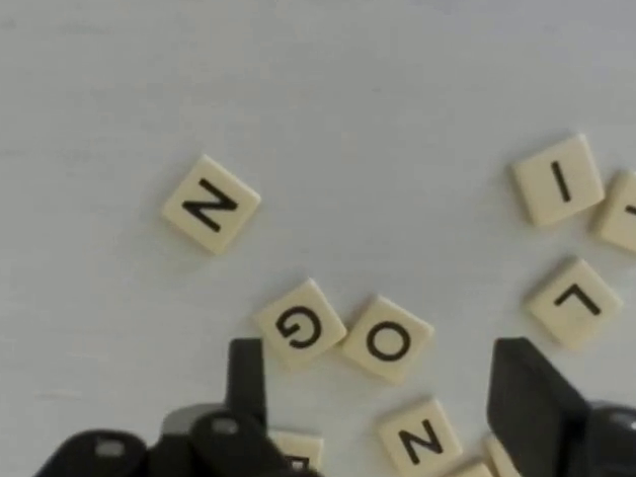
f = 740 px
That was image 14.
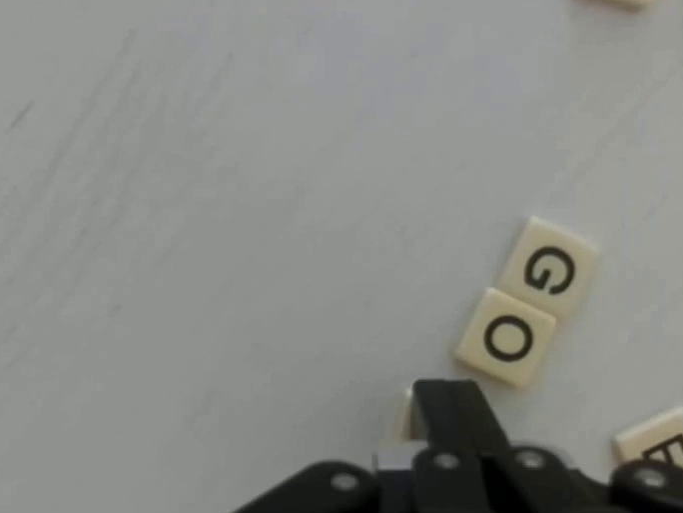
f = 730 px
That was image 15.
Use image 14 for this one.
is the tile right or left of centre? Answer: left
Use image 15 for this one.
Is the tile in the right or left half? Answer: right
